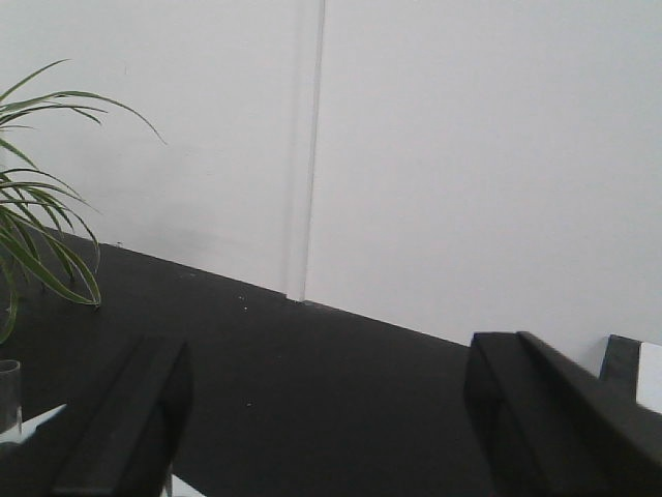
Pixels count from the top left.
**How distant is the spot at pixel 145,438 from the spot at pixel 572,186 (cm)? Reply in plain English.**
In the real scene, the spot at pixel 572,186 and the spot at pixel 145,438 are separated by 61.8 centimetres, point to point.

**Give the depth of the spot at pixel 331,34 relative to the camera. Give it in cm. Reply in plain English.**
From where the picture was taken, the spot at pixel 331,34 is about 70.9 centimetres away.

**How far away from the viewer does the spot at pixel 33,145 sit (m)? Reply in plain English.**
The distance between the lens and the spot at pixel 33,145 is 1.046 metres.

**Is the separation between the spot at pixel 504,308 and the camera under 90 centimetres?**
yep

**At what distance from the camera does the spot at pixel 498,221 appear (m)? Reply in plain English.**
From where the picture was taken, the spot at pixel 498,221 is about 0.656 metres away.

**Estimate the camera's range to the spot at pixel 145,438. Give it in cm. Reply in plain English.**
The camera is separated from the spot at pixel 145,438 by 8.6 centimetres.

